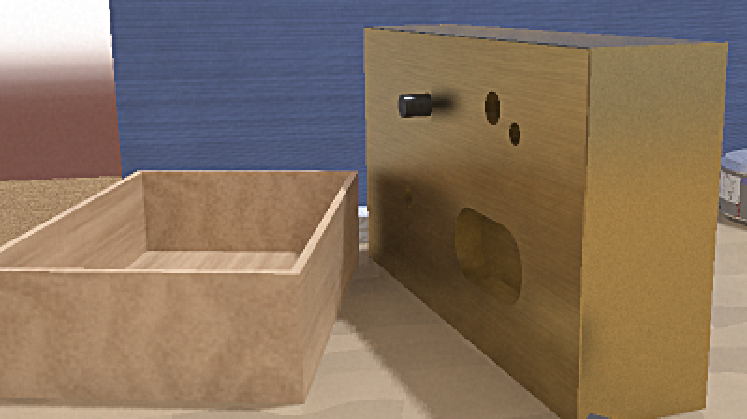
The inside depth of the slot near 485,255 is 1 centimeter.
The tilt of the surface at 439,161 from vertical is 0 degrees.
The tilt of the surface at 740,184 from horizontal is 90 degrees.
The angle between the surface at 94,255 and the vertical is 0 degrees.
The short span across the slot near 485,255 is 3 centimeters.
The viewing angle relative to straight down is 76 degrees.
